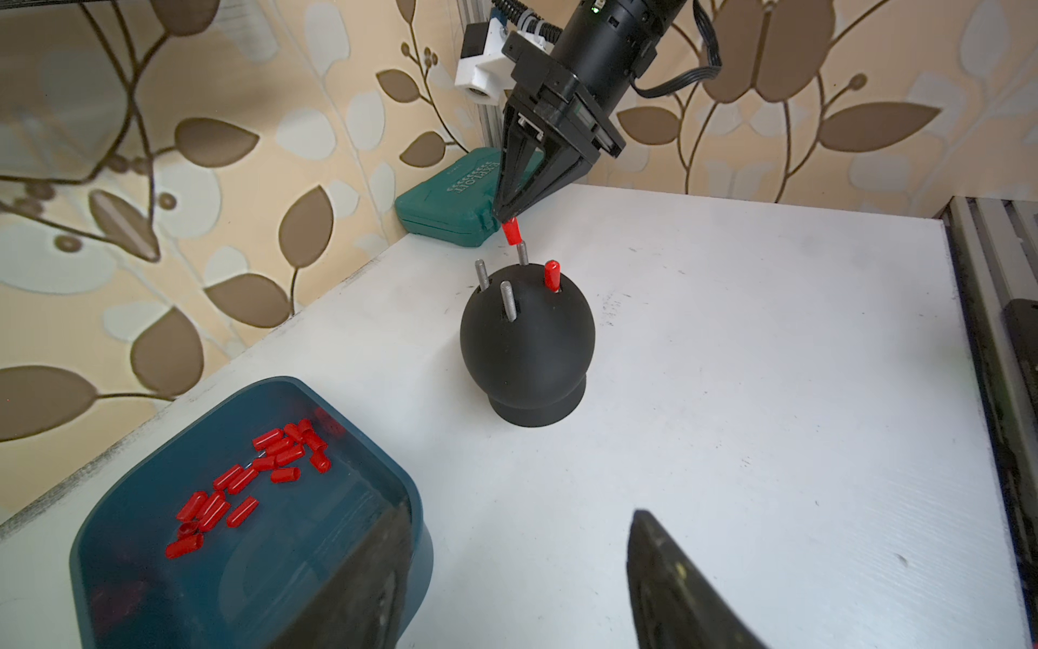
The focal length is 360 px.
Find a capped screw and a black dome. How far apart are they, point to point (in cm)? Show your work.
Capped screw: at (552, 275), depth ≈ 27.4 cm
Black dome: at (527, 348), depth ≈ 26.4 cm
Difference in the image plane ≈ 5.4 cm
Depth difference = 27.4 − 26.4 = 1.0 cm
Distance = √(difference in the image plane² + depth difference²) = √(5.4² + 1.0²) = 5.5 cm
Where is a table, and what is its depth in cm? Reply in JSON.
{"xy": [758, 393], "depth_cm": 31.0}
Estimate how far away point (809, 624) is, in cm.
20.4
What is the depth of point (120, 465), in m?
0.38
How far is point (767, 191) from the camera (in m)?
0.57
